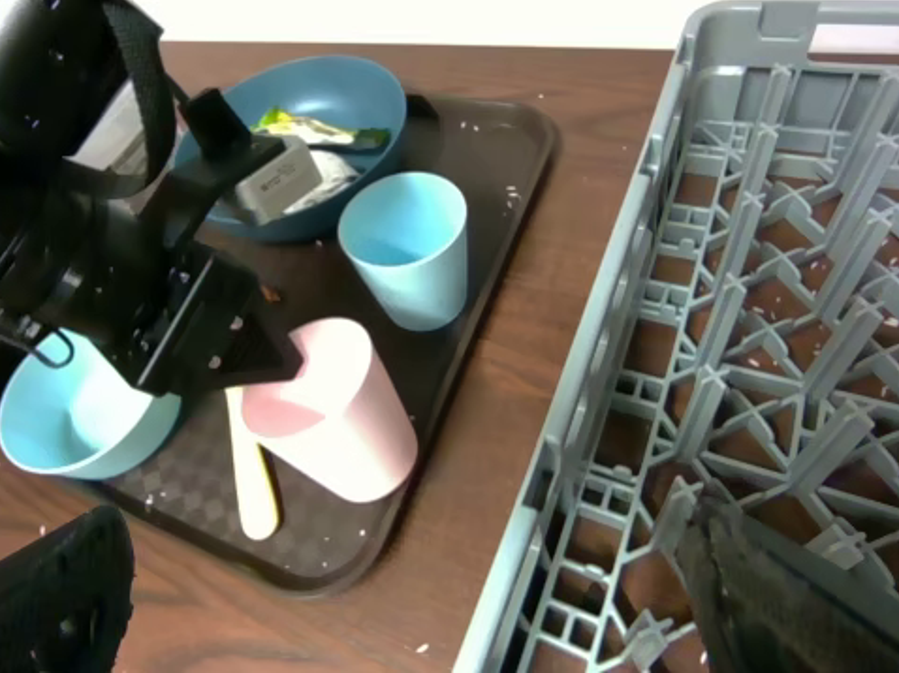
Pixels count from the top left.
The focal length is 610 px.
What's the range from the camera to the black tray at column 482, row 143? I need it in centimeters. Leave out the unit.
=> 50.2
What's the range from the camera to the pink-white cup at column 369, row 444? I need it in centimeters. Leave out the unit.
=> 31.3
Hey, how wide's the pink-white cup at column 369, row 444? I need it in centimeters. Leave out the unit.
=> 7.1
